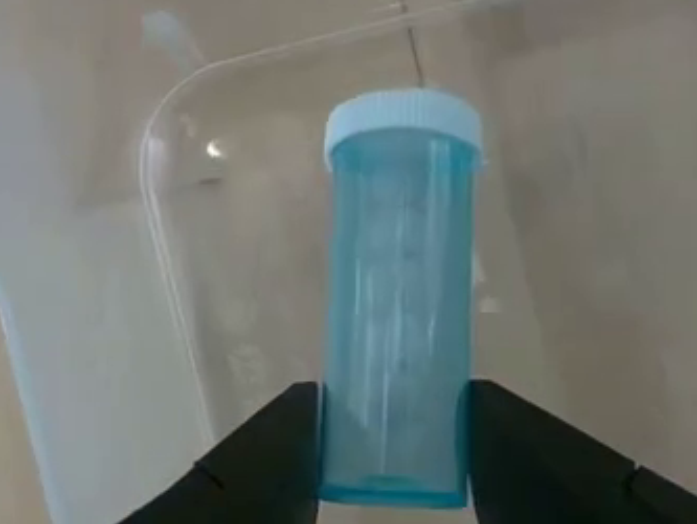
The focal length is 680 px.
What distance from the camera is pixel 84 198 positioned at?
0.447 feet

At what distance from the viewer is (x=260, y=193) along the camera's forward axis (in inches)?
5.39

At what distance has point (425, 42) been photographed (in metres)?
0.138

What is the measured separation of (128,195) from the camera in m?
0.136

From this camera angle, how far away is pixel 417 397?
0.332ft

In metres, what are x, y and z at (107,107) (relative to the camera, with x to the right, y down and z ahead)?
(-0.049, -0.031, 0.137)

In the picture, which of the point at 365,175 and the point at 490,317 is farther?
the point at 490,317

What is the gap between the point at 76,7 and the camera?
138mm

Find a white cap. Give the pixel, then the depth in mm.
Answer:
(402, 122), 109 mm

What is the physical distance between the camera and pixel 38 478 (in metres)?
0.134

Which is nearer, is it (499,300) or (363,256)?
(363,256)

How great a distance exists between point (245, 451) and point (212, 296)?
6.3 centimetres

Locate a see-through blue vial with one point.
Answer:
[396, 302]

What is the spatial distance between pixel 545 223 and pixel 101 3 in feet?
0.329

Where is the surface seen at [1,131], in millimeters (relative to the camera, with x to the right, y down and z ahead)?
(-71, -27, 136)

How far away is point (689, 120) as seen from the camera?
0.139 metres

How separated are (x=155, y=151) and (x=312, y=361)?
0.173ft

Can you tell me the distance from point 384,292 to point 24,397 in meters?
0.081
